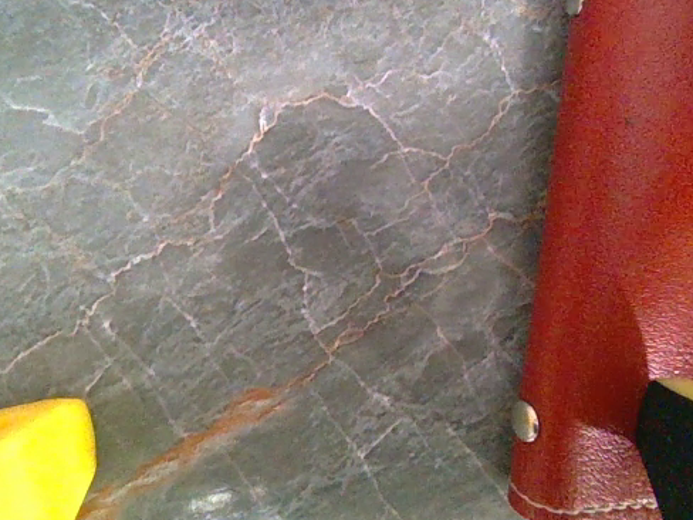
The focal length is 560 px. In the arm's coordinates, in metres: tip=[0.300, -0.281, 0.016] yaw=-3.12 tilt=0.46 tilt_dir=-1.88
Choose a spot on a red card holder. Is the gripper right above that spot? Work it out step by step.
Red card holder: at (680, 250)
Going straight down, the gripper lands at: (358, 395)
Gap right in the picture ~ 0.051 m
Gap up in the picture ~ 0.026 m
Picture right, in the arm's axes = (cos(yaw), sin(yaw)) = (cos(-3.12), sin(-3.12)) = (-1.000, -0.022)
Picture up, in the arm's axes = (-sin(yaw), cos(yaw)) = (0.022, -1.000)
Move = gap right * picture right + gap up * picture up = 0.051 * (-1.000, -0.022) + 0.026 * (0.022, -1.000) = (-0.050, -0.027) m
Target = tip + move = (0.300, -0.281) + (-0.050, -0.027) = (0.250, -0.308) m
Length of the move = sqrt((-0.050)**2 + (-0.027)**2) = 0.057 m
Lined up (within 0.02 m)? 0.057 >= 0.02, so no
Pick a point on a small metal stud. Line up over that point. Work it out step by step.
Small metal stud: at (526, 424)
Going straight down, the gripper lands at: (358, 395)
Gap right in the picture ~ 0.028 m
Gap up in the picture ~ -0.004 m
Picture right, in the arm's axes = (cos(yaw), sin(yaw)) = (cos(-3.12), sin(-3.12)) = (-1.000, -0.022)
Picture up, in the arm's axes = (-sin(yaw), cos(yaw)) = (0.022, -1.000)
Move = gap right * picture right + gap up * picture up = 0.028 * (-1.000, -0.022) + (-0.004) * (0.022, -1.000) = (-0.028, 0.003) m
Target = tip + move = (0.300, -0.281) + (-0.028, 0.003) = (0.272, -0.278) m
Length of the move = sqrt((-0.028)**2 + 0.003**2) = 0.028 m
Lined up already (within 0.02 m)? 0.028 >= 0.02, so no
